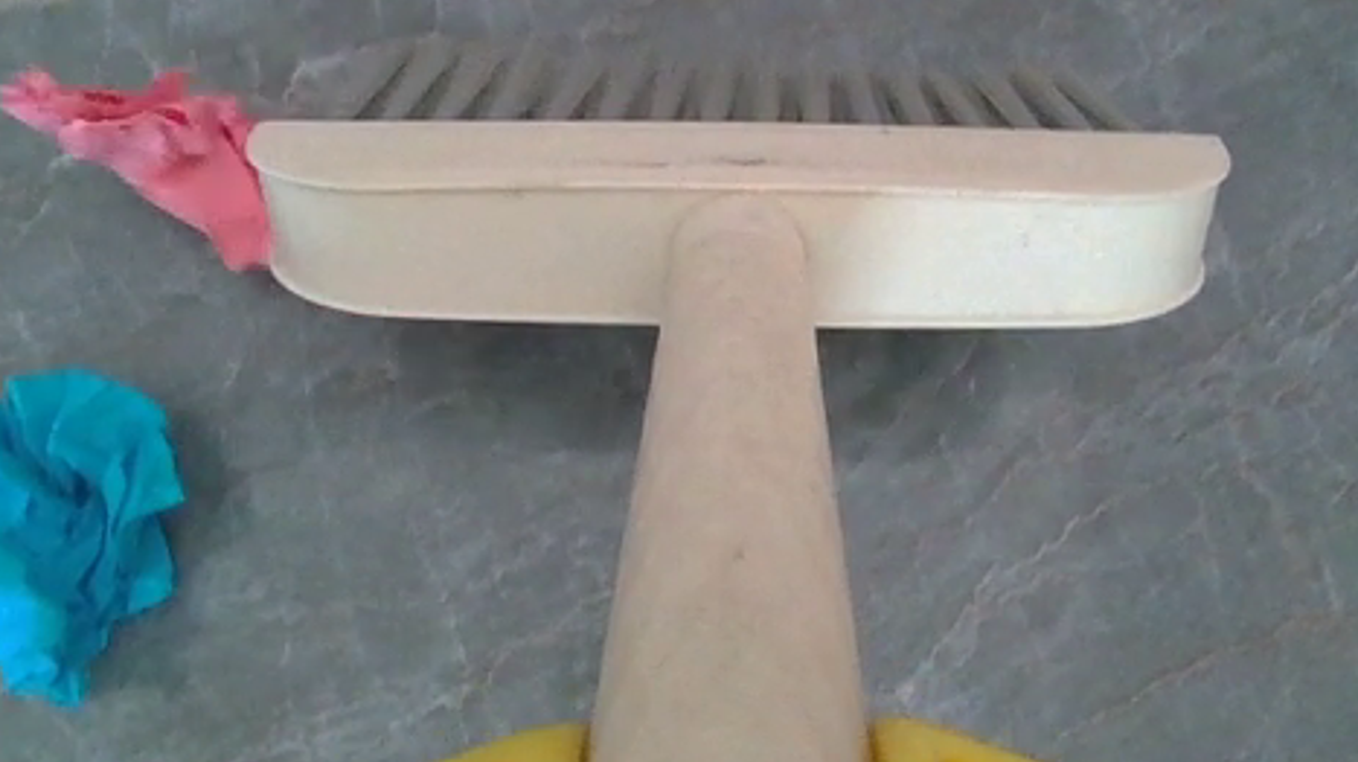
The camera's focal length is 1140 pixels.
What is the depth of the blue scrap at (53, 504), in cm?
21.0
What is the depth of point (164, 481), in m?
0.201
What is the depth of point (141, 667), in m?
0.213
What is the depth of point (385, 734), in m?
0.214
